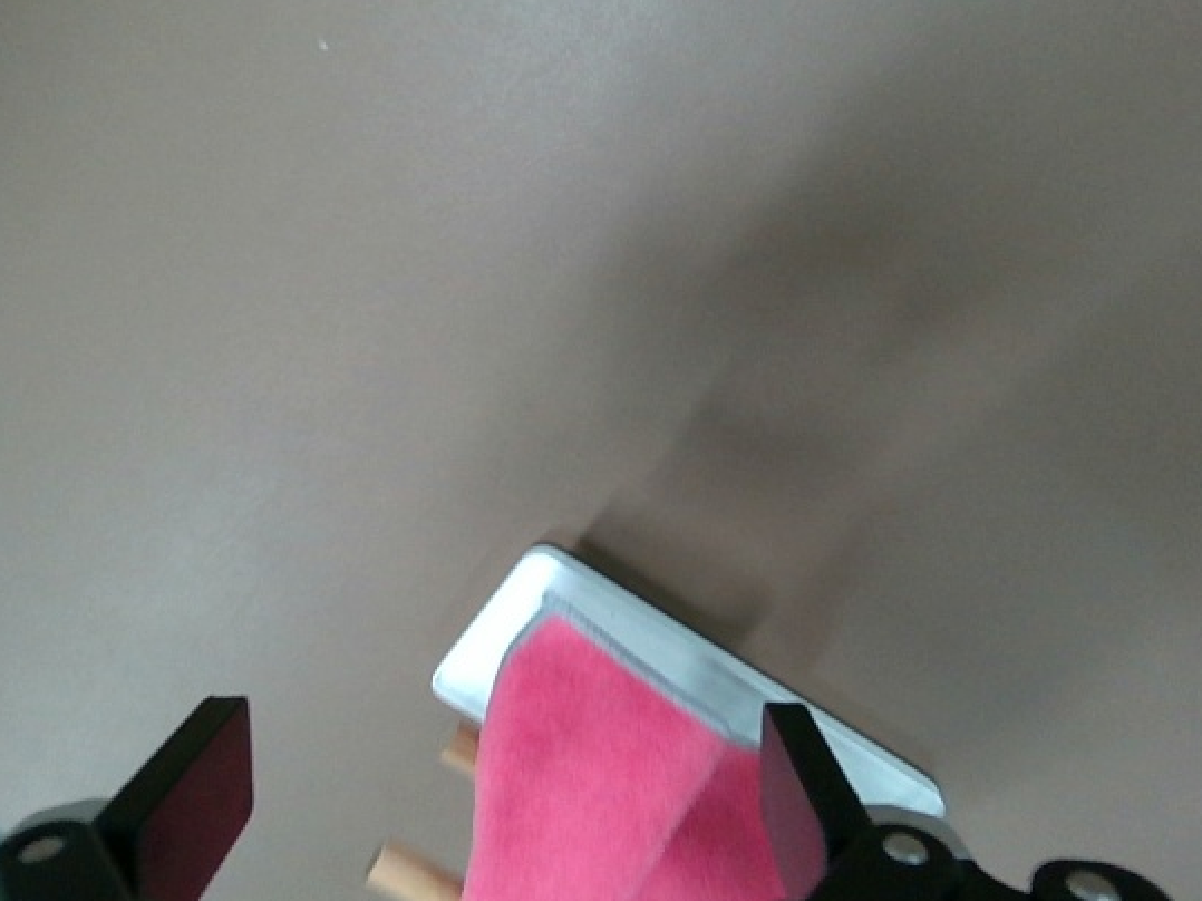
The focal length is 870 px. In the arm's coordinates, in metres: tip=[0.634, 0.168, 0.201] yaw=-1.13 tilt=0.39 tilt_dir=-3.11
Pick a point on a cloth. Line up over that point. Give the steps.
Cloth: pixel (614, 806)
Going straight down, the gripper lands at: (621, 322)
Offset right in the image ≈ 0.011 m
Offset up in the image ≈ -0.128 m
Image right, in the arm's axes = (cos(yaw), sin(yaw)) = (cos(-1.13), sin(-1.13)) = (0.427, -0.904)
Image up, in the arm's axes = (-sin(yaw), cos(yaw)) = (0.904, 0.427)
Move = offset right * image right + offset up * image up = 0.011 * (0.427, -0.904) + (-0.128) * (0.904, 0.427) = (-0.111, -0.065) m
Goal = tip + move = (0.634, 0.168) + (-0.111, -0.065) = (0.523, 0.103) m
Distance to move = sqrt((-0.111)^2 + (-0.065)^2) = 0.129 m
Already lined up (within 0.02 m)? 0.129 >= 0.02, so no
